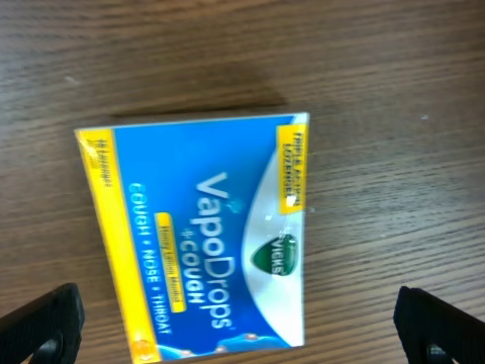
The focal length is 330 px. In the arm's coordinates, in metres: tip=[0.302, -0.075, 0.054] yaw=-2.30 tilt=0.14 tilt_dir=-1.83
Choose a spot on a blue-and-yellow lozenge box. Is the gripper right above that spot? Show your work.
Blue-and-yellow lozenge box: pixel (197, 181)
Going straight down, the gripper lands at: (236, 240)
Gap right in the picture ≈ -0.014 m
Gap up in the picture ≈ 0.025 m
Picture right, in the arm's axes = (cos(yaw), sin(yaw)) = (cos(-2.30), sin(-2.30)) = (-0.666, -0.746)
Picture up, in the arm's axes = (-sin(yaw), cos(yaw)) = (0.746, -0.666)
Move = gap right × picture right + gap up × picture up = -0.014 × (-0.666, -0.746) + 0.025 × (0.746, -0.666) = (0.028, -0.006) m
Target = tip + move = (0.302, -0.075) + (0.028, -0.006) = (0.330, -0.081) m
Length of the move = √(0.028² + (-0.006)²) = 0.029 m
Lined up (within 0.02 m)? 0.029 ≥ 0.02, so no
